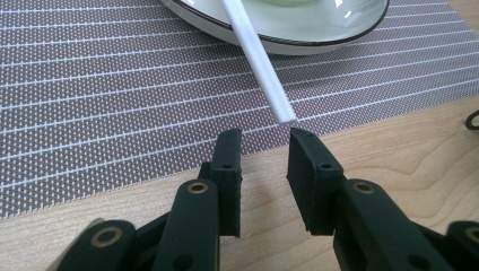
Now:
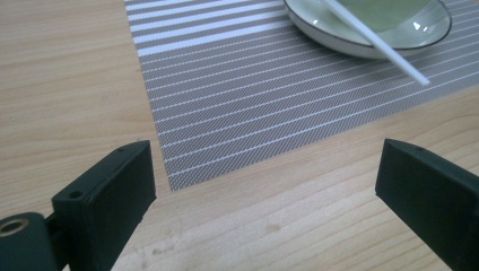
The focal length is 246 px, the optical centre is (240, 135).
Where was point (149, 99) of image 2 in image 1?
out of view
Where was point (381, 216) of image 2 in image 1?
out of view
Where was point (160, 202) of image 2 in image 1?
out of view
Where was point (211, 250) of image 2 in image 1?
out of view
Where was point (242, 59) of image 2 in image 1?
[27, 12]
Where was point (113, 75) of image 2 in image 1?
out of view
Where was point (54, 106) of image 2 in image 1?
out of view
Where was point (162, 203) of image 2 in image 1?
out of view
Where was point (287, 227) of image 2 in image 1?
out of view
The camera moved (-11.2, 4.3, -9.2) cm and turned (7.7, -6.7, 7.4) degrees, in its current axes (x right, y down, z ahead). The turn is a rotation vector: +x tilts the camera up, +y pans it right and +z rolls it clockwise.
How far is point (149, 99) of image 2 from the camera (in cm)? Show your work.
Match in image 1: out of view, so can't triangulate
Depth ≈ 21.6 cm
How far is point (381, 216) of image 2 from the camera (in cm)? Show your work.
Match in image 1: out of view, so can't triangulate
Depth ≈ 16.8 cm
